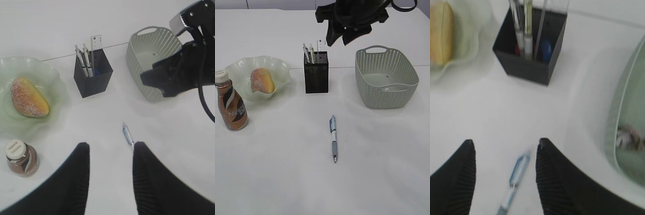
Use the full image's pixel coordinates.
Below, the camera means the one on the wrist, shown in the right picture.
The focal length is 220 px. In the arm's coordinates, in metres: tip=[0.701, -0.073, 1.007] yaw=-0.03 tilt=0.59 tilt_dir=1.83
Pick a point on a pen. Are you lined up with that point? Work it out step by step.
Pen: at (515, 179)
Spot straight below the gripper: (529, 134)
Offset right in the image ≈ -0.022 m
Offset up in the image ≈ -0.067 m
Image right, in the arm's axes = (cos(yaw), sin(yaw)) = (cos(-0.03), sin(-0.03)) = (1.000, -0.030)
Image up, in the arm's axes = (-sin(yaw), cos(yaw)) = (0.030, 1.000)
Move = offset right × image right + offset up × image up = -0.022 × (1.000, -0.030) + (-0.067) × (0.030, 1.000) = (-0.024, -0.066) m
Goal = tip + move = (0.701, -0.073) + (-0.024, -0.066) = (0.677, -0.139) m
Length of the move = √((-0.024)² + (-0.066)²) = 0.070 m
Lined up (within 0.02 m)? 0.070 ≥ 0.02, so no
